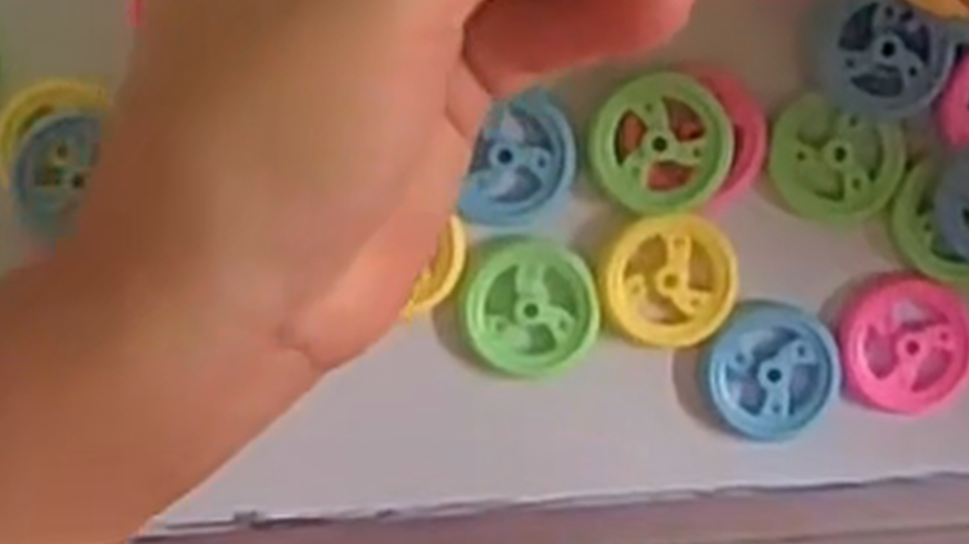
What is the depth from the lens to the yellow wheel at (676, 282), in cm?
36.7
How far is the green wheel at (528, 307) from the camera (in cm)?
36.7
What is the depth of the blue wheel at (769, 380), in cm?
37.1
